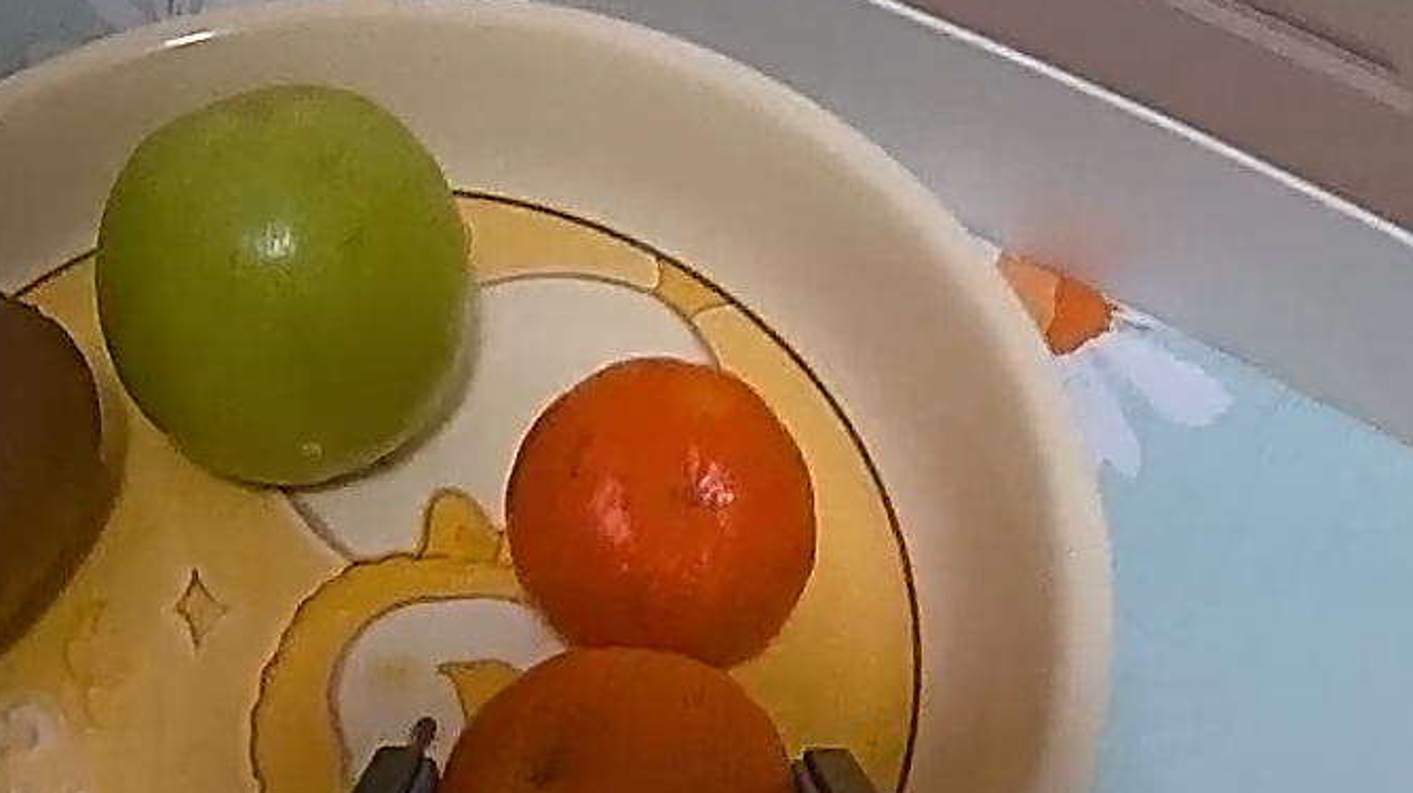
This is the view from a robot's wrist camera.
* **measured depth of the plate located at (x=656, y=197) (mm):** 242
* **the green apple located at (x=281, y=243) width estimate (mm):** 51
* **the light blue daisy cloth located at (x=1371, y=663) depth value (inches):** 8.1
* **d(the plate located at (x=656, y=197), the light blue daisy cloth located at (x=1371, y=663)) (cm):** 12.9
